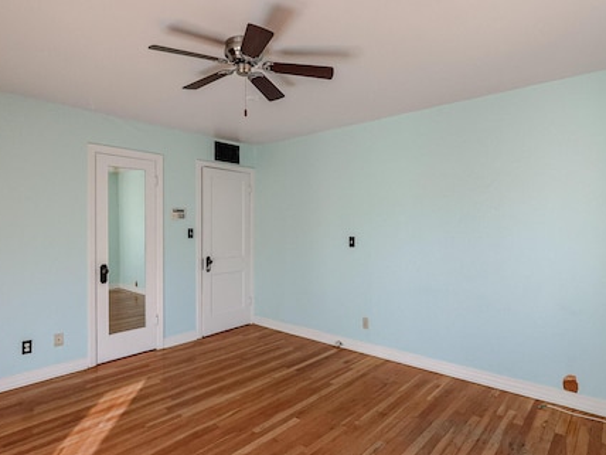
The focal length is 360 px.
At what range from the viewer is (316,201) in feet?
14.5

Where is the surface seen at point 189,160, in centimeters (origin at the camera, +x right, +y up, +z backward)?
(-138, 81, -435)

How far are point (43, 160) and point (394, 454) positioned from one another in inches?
144

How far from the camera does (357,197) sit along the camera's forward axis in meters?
4.05

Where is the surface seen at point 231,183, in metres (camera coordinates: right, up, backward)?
(-0.97, 0.59, -4.85)

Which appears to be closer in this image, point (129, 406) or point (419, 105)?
point (129, 406)

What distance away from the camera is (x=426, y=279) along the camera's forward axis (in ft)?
11.6

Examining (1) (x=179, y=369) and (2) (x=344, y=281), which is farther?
(2) (x=344, y=281)

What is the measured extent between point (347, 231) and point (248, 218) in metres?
1.58

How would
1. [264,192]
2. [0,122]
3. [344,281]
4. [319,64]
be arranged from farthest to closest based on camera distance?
[264,192], [344,281], [0,122], [319,64]

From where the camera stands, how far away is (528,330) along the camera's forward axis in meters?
3.00

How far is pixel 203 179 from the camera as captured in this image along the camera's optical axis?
4511mm

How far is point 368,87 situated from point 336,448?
2.62 meters

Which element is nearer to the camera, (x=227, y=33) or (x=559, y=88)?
(x=227, y=33)

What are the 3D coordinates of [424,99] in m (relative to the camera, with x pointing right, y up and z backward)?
(1.08, 1.15, -3.25)

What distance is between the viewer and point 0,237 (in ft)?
9.81

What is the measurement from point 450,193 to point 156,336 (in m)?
3.45

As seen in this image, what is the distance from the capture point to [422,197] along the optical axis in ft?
11.7

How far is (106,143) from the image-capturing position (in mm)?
3618

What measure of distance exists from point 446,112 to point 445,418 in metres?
2.58

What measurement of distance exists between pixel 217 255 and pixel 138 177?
1.37m

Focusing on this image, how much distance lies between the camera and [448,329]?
11.2ft

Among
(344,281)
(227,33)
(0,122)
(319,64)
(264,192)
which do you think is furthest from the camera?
(264,192)
